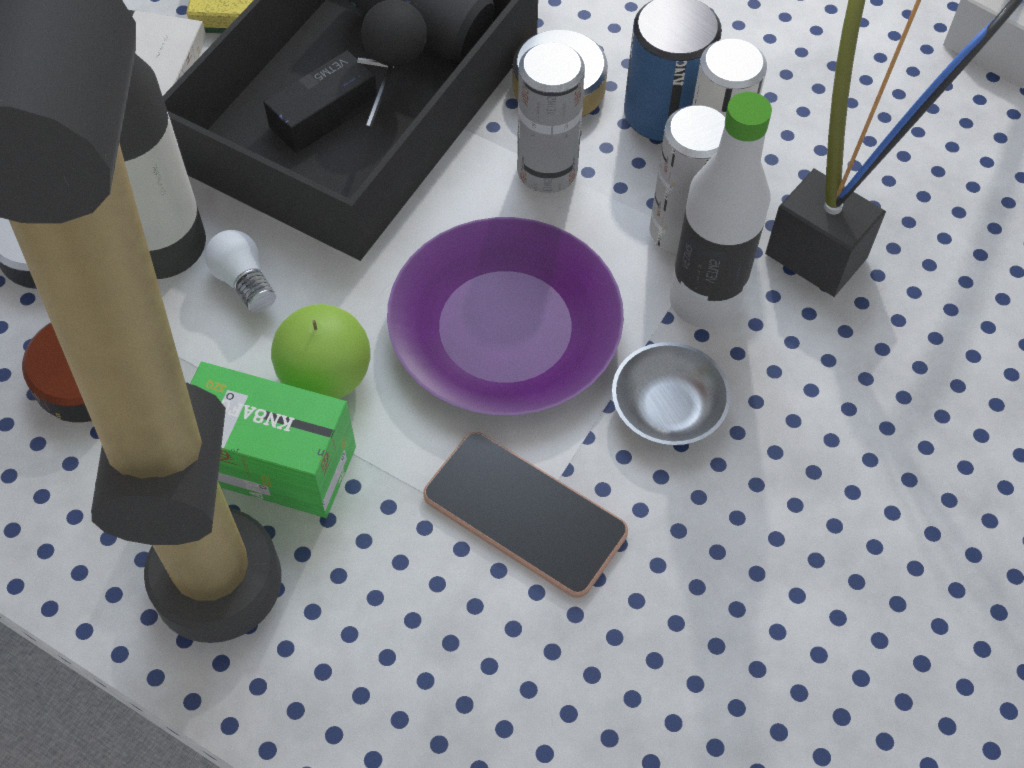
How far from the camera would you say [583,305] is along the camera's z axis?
1.104m

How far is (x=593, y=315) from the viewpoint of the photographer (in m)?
1.095

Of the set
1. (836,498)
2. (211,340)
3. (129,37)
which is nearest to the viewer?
(129,37)

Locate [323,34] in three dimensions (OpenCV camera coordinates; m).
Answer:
(-0.176, -0.327, 1.262)

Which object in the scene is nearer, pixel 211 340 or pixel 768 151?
pixel 211 340

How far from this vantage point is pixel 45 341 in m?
1.053

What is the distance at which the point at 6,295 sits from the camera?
1.117 m

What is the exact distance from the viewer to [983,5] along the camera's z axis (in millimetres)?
1204

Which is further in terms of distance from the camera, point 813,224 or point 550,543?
point 813,224

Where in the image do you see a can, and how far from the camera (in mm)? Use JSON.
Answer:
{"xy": [666, 61], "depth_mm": 1114}

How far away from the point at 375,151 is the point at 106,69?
67.0cm

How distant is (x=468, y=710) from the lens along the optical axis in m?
0.944

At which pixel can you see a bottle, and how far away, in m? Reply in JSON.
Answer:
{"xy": [724, 219], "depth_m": 0.982}

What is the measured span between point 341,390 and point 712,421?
287mm

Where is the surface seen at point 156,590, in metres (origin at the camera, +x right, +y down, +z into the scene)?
(-0.250, 0.145, 0.950)

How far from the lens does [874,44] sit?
1265 mm

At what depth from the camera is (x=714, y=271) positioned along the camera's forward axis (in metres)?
1.035

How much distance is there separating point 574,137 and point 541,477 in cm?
29.3

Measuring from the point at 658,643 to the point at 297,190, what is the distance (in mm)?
461
